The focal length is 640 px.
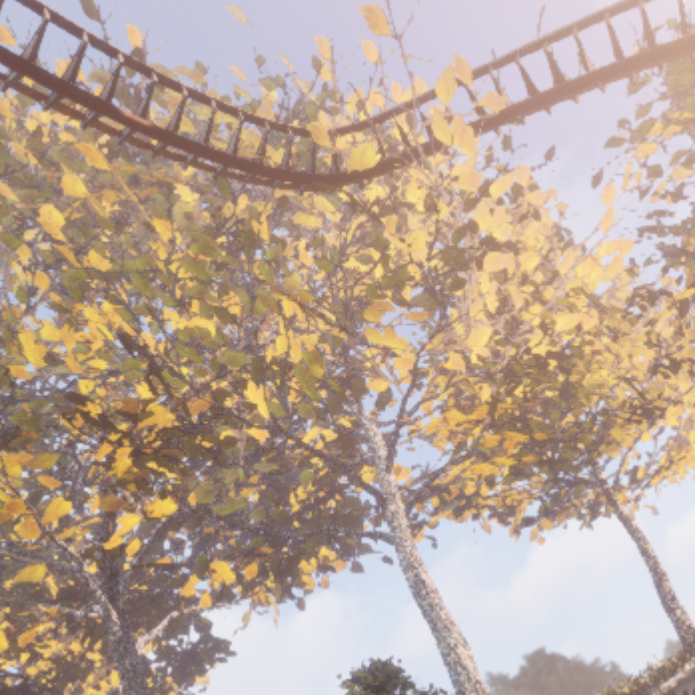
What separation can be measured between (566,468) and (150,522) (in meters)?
16.3

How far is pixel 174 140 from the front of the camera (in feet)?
66.2

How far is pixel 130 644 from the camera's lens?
26.9 meters

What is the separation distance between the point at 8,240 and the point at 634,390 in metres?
23.0

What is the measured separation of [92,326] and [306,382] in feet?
26.9

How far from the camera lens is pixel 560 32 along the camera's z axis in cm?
1912

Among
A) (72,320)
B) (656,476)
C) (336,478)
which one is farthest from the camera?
(336,478)

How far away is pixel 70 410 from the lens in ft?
72.9

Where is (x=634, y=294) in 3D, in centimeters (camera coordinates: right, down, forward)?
(1153, -207, 2478)

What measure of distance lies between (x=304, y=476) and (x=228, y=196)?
36.7 ft

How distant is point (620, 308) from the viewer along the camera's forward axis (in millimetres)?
23555

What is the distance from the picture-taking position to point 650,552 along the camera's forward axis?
991 inches

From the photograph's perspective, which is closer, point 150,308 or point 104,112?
point 104,112

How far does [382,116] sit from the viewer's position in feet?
74.6

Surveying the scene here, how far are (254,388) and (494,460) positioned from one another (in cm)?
1015

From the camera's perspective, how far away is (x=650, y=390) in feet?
81.5

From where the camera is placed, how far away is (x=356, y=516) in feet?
110

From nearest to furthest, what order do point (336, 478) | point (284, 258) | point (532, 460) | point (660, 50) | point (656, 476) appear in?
point (660, 50)
point (532, 460)
point (656, 476)
point (336, 478)
point (284, 258)

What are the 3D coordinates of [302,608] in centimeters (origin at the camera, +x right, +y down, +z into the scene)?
(-251, 1496, 3535)

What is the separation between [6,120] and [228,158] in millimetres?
21072

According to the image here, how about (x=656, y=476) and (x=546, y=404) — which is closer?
(x=546, y=404)

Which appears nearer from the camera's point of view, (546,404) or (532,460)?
(532,460)

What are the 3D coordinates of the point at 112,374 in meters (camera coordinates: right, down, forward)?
(-7.74, 1.21, 23.68)
